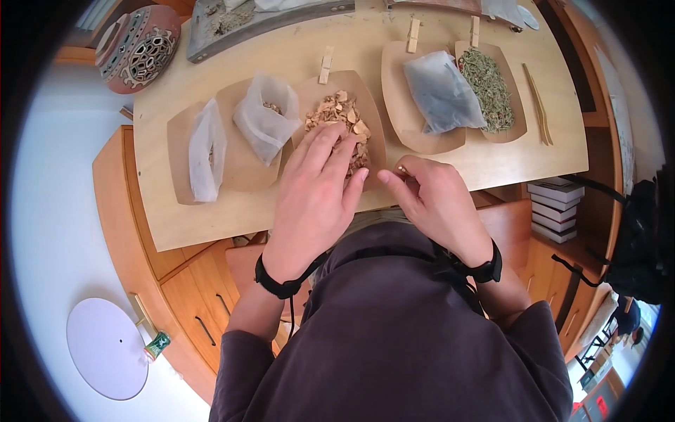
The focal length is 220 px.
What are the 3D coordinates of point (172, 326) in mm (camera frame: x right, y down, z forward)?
(-672, 427, 582)

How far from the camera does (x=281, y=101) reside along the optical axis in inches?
10.14

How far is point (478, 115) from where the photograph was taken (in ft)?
0.720

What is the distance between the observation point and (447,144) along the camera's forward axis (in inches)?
10.48

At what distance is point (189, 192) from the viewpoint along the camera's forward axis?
1.001 ft

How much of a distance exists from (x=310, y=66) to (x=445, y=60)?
0.666 feet

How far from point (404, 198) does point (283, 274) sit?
15.9cm

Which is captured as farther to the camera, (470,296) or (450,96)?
(470,296)

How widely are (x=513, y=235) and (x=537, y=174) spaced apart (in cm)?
42.0

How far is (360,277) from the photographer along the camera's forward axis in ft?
0.973

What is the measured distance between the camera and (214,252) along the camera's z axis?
93.4cm

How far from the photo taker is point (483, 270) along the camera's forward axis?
21.9cm

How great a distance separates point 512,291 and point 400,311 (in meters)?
0.188

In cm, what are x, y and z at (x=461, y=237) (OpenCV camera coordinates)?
(13.2, 2.0, 20.8)

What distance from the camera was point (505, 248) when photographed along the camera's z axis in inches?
23.86

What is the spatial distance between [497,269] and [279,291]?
0.268 m

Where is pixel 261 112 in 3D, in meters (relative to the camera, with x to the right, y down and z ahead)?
(-0.093, -0.124, 0.217)

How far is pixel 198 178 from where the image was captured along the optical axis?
0.927 feet

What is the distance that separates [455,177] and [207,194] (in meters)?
0.329
